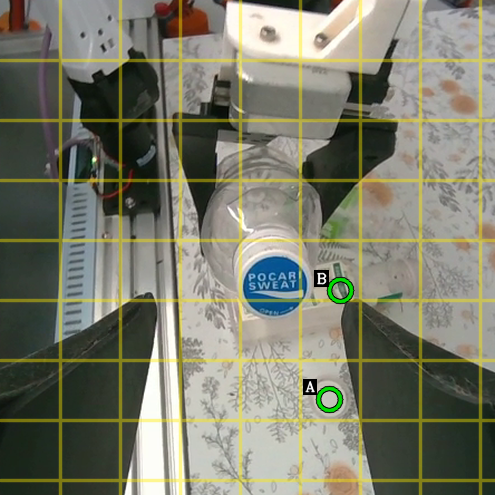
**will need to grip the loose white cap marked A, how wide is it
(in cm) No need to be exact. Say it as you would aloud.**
four centimetres

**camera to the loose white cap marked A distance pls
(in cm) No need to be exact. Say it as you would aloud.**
forty-three centimetres

